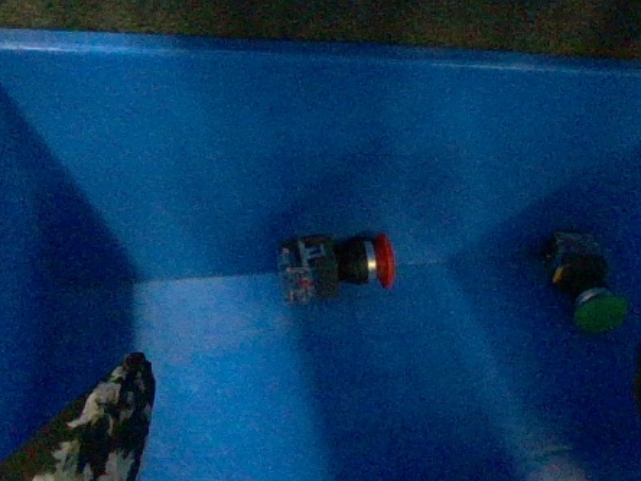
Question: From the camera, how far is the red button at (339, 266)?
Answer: 38.7 centimetres.

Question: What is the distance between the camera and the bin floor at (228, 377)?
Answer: 35.2 centimetres.

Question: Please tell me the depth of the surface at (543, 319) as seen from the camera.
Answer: 41.6 centimetres.

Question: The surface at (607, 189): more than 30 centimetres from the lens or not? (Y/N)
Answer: Y.

